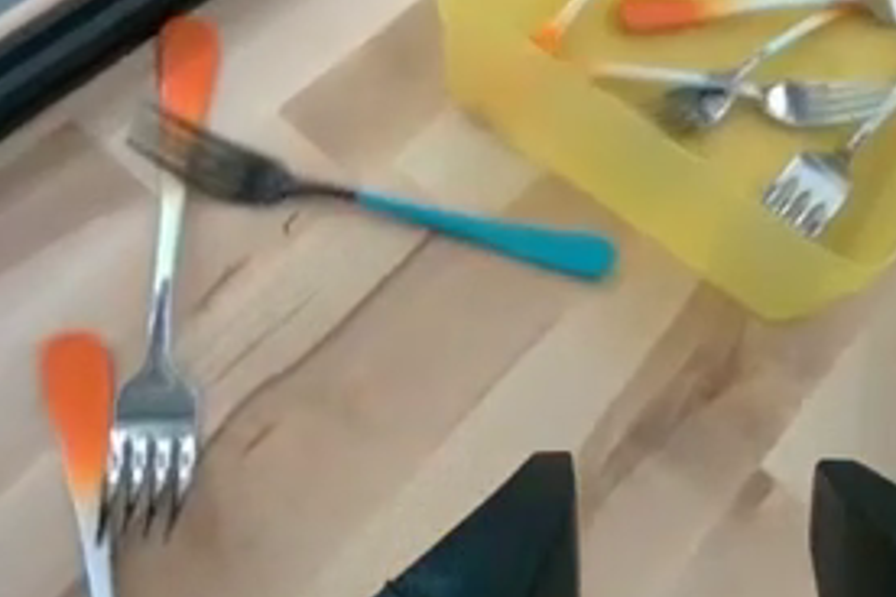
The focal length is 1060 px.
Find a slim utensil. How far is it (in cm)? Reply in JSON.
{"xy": [222, 167], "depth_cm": 37.2}
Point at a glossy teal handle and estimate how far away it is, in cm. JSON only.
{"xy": [576, 254], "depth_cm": 39.0}
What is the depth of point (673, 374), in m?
0.383
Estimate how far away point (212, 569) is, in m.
0.321
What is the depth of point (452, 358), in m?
0.366
